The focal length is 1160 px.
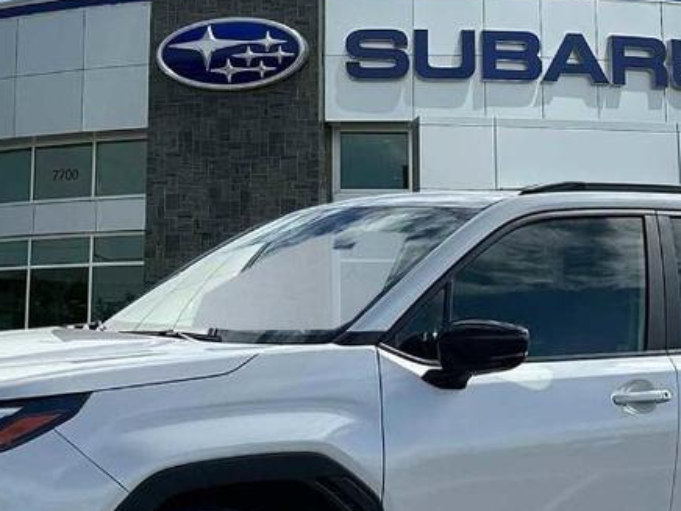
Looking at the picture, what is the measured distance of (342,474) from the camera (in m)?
3.50

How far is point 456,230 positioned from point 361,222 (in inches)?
18.3

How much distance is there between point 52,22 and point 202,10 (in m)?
3.14

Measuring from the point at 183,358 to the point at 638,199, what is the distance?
196 centimetres

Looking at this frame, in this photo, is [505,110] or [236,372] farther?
[505,110]

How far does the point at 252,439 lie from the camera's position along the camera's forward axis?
3407 mm

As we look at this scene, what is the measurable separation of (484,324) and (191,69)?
59.4ft

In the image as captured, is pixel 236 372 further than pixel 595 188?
No

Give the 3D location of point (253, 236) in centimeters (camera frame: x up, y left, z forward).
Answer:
(7, 36, 481)

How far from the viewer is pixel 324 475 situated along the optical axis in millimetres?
3477

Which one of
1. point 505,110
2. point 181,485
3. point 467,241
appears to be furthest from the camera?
point 505,110

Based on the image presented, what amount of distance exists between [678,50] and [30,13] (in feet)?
39.9

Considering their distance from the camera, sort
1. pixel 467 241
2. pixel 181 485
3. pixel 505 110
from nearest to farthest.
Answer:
pixel 181 485, pixel 467 241, pixel 505 110

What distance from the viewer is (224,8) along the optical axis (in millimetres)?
21342

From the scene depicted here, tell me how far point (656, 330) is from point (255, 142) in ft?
56.0

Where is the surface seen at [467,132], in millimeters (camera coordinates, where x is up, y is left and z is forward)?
(2155, -2241, 20621)

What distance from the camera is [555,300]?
4107mm

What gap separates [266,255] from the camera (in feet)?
14.7

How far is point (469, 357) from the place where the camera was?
11.7 feet

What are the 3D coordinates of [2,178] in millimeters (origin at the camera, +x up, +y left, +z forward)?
(1501, 6714, 23425)

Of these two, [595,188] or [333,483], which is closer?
[333,483]

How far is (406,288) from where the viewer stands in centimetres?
387

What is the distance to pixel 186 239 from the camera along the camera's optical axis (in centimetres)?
2075
